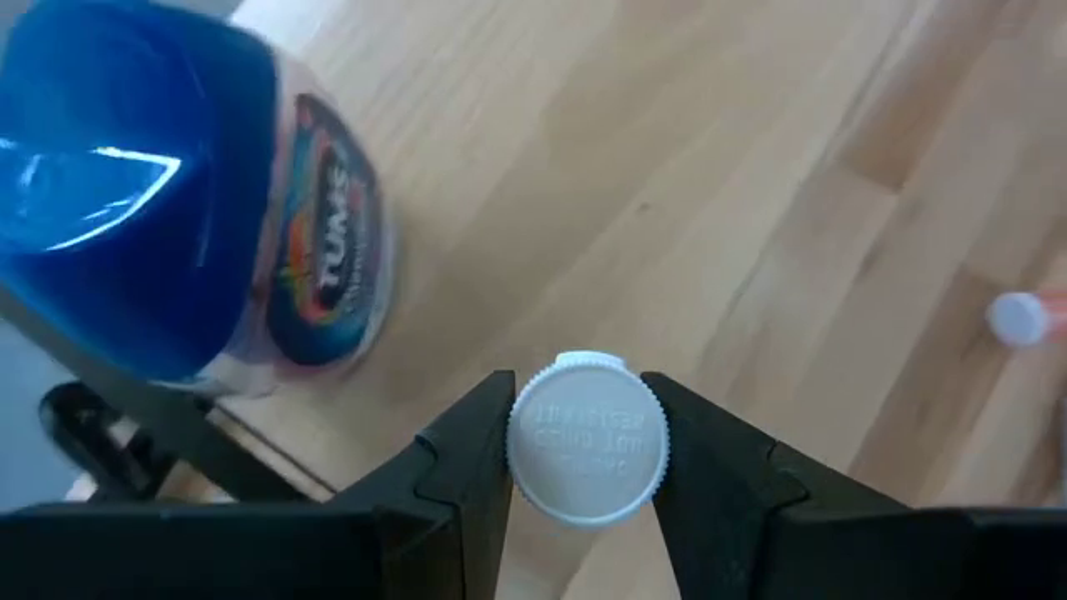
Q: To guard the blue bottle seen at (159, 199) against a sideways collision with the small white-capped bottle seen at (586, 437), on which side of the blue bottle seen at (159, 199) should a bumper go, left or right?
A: Right
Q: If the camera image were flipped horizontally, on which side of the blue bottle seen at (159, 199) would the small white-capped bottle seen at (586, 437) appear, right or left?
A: Left
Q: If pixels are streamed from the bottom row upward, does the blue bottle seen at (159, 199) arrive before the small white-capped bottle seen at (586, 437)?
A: No
